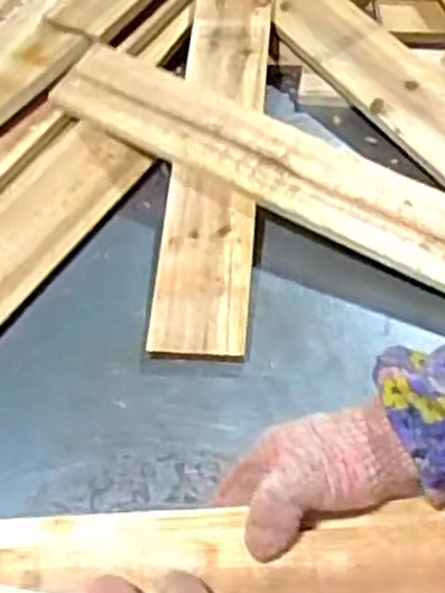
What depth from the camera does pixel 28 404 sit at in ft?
2.202

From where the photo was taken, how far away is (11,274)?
2.341 ft

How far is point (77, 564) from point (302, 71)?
54.6cm

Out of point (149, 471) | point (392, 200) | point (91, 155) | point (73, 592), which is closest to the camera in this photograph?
point (73, 592)

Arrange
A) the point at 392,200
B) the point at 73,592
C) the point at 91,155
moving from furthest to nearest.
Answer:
the point at 91,155, the point at 392,200, the point at 73,592

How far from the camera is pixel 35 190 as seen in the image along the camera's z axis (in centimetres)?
74.6

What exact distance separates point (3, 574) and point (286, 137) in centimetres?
42.9

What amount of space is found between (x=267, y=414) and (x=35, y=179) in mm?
299

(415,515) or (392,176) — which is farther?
(392,176)

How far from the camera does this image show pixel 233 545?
484mm

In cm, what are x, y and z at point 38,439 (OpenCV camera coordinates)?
(-14.1, 10.9, 65.4)

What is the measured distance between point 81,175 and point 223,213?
145mm

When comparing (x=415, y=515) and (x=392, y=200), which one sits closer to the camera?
(x=415, y=515)

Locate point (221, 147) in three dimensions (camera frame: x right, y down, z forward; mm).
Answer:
(-1, -134, 731)

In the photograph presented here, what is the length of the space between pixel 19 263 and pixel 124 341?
115 millimetres

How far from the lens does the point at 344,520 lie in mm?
490

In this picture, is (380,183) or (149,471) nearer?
(149,471)

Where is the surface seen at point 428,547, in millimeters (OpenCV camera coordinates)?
(116, 141, 477)

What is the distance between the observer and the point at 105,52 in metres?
0.803

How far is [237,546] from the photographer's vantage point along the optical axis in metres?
0.483

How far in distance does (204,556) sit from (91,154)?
0.419 m

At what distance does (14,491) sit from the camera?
0.629 meters

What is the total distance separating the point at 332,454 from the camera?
1.543 ft
